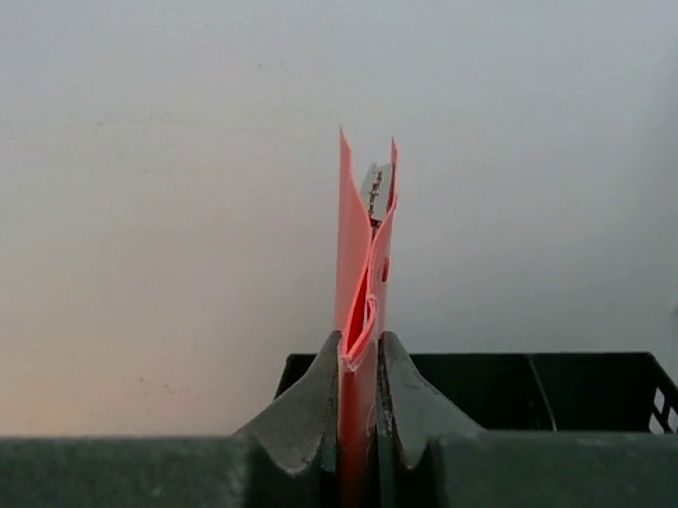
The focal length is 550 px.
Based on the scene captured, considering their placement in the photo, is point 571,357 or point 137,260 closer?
point 571,357

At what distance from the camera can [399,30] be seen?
37.0 cm

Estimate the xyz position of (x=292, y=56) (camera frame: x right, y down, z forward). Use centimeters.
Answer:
(-3.1, -13.4, 37.5)

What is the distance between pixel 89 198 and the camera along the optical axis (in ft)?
1.33

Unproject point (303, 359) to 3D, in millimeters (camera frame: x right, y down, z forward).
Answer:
(-24, 73, 383)

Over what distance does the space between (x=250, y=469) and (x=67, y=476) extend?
1.1 cm

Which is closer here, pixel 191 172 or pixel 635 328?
pixel 191 172

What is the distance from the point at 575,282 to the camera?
0.44 meters

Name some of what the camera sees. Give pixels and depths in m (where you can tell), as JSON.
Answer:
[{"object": "rack", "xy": [541, 395], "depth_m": 0.322}, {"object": "folder", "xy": [366, 228]}]

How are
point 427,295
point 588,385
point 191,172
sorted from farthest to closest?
point 427,295, point 191,172, point 588,385

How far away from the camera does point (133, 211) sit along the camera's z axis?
41.0 cm

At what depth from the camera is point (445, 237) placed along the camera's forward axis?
0.42 metres

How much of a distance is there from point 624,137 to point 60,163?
0.41m

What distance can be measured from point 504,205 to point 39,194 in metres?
0.34

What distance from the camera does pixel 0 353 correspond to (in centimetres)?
44.8

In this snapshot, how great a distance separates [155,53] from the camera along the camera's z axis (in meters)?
0.37

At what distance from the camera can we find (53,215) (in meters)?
0.41

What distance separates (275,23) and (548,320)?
0.31 m
